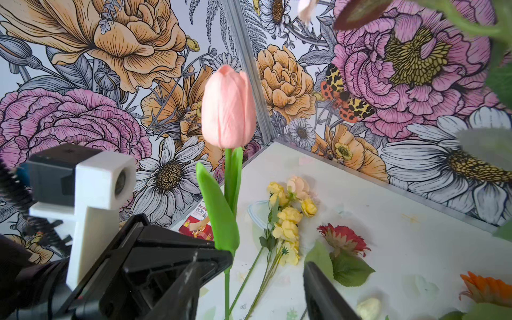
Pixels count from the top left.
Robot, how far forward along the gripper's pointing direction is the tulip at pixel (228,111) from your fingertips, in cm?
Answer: 5.1 centimetres.
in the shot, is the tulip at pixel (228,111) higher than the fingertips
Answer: Yes.
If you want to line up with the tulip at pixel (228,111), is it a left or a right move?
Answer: Left.
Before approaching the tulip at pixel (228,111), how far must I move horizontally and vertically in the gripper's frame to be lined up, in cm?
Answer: 1.5 centimetres left and 6.7 centimetres up.
